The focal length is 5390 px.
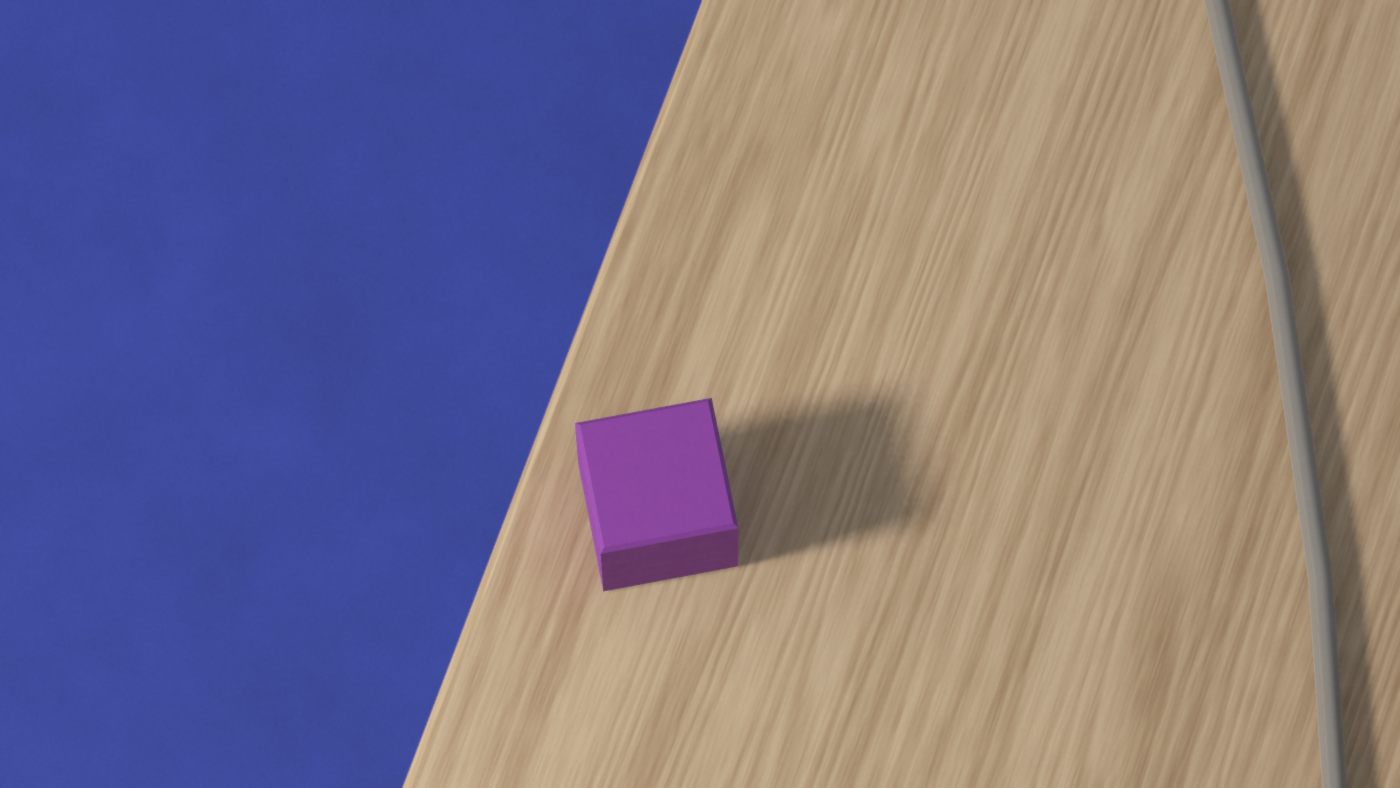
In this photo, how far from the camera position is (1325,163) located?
1.227 meters

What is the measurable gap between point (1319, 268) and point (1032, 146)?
7.1 cm

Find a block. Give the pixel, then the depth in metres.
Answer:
(657, 494), 1.170 metres

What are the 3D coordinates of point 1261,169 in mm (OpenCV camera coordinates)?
(127, -51, 1221)

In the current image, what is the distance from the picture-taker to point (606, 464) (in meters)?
1.172

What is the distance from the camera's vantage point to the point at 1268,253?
47.80 inches

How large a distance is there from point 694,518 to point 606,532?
1.9 centimetres

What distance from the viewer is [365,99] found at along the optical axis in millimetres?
2164

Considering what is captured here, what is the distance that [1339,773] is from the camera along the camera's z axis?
3.855 feet

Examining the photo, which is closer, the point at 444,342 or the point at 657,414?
the point at 657,414

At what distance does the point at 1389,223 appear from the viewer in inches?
48.11

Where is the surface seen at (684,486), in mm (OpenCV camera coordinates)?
(-3, 20, 1170)

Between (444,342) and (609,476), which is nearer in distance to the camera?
(609,476)

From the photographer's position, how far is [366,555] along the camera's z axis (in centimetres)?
210.3

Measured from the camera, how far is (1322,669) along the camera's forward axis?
118.3 cm

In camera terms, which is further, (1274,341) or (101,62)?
(101,62)

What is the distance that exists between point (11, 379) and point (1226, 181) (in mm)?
983
